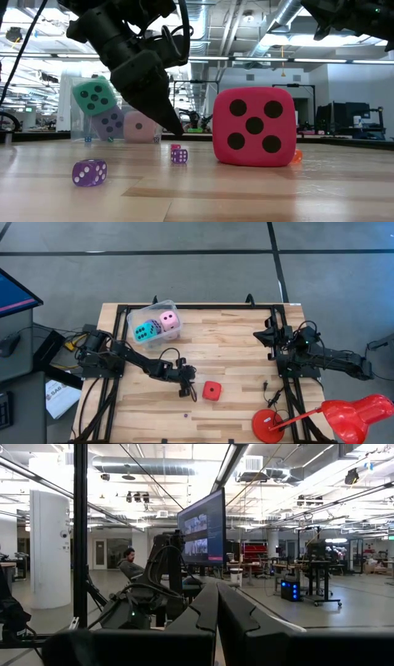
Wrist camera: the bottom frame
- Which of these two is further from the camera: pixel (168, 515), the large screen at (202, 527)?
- Pixel (168, 515)
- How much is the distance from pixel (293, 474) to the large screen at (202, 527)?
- 3.61 metres
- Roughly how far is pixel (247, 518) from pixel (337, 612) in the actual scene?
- 3.29 metres
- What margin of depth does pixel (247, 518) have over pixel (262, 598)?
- 1.20 metres
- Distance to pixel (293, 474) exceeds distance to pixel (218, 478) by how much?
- 0.70 metres
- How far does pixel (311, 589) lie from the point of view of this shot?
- 4.57 metres
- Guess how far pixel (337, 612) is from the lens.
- 3.70 metres
